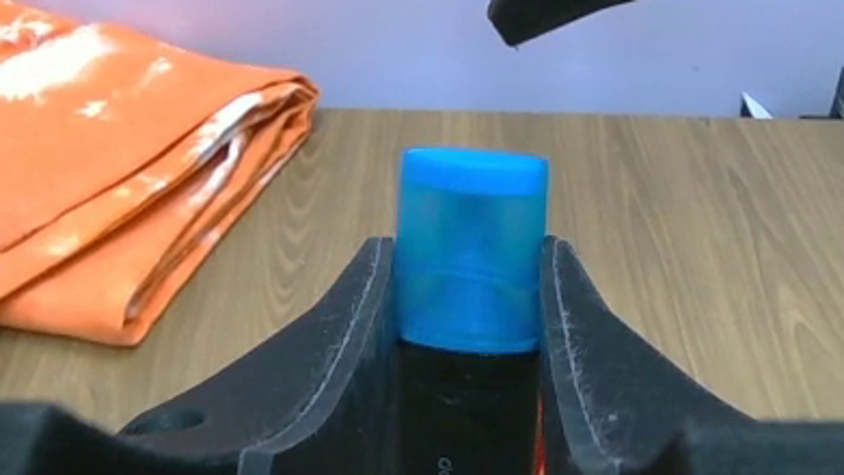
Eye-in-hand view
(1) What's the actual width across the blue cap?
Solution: 2.4 centimetres
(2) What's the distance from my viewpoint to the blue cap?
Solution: 13.5 centimetres
